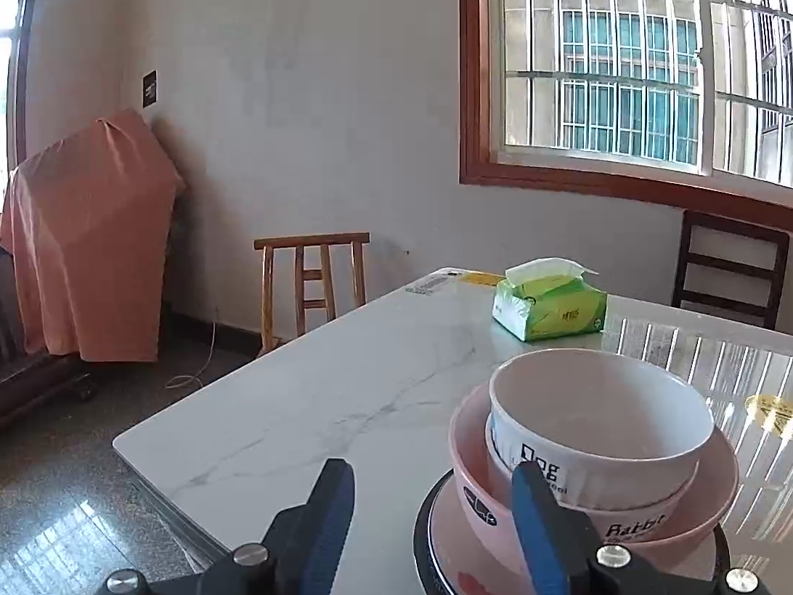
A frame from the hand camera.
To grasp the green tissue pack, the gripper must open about 0.105 m.
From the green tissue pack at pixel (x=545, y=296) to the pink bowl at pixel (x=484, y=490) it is 0.431 m.
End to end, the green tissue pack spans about 0.153 m.
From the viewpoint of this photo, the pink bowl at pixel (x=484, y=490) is 0.177 m away.
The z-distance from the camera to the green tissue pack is 0.568 m.
